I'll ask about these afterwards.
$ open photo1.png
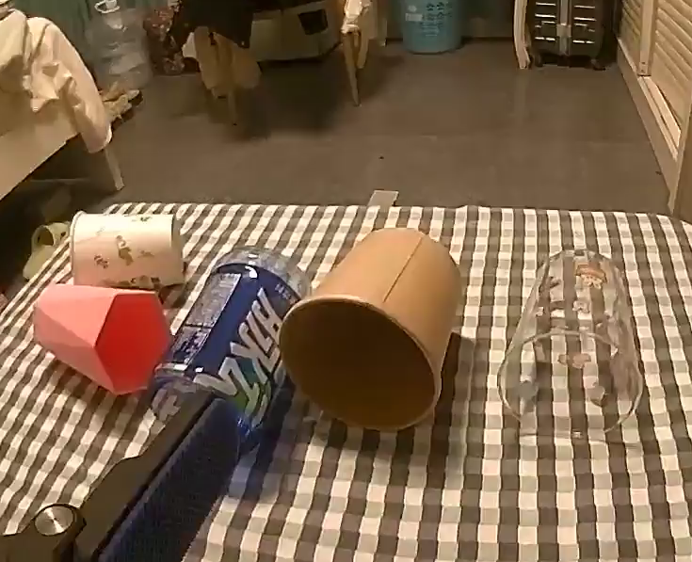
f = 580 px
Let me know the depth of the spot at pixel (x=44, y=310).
approximately 37.0 centimetres
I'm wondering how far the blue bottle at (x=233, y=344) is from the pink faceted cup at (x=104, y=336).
approximately 9.5 centimetres
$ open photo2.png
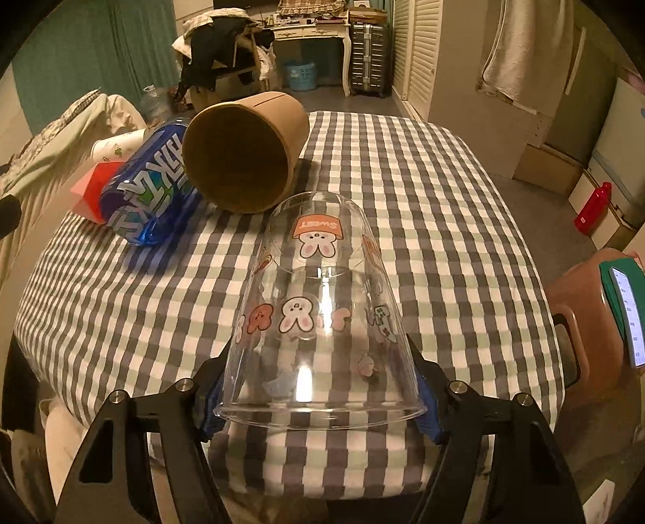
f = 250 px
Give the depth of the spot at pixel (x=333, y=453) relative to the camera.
approximately 9.2 centimetres
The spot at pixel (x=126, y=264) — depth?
approximately 16.4 centimetres
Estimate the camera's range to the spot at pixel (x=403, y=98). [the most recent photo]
approximately 153.7 centimetres
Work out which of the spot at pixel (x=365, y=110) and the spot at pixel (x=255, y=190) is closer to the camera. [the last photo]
the spot at pixel (x=255, y=190)
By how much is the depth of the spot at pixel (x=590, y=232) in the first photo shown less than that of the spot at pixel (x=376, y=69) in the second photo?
121.6 centimetres
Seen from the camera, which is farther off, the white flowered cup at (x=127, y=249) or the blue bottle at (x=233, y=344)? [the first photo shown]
the white flowered cup
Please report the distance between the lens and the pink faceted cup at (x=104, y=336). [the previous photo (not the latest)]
approximately 33.3 centimetres
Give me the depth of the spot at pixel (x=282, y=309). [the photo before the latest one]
approximately 33.8 centimetres
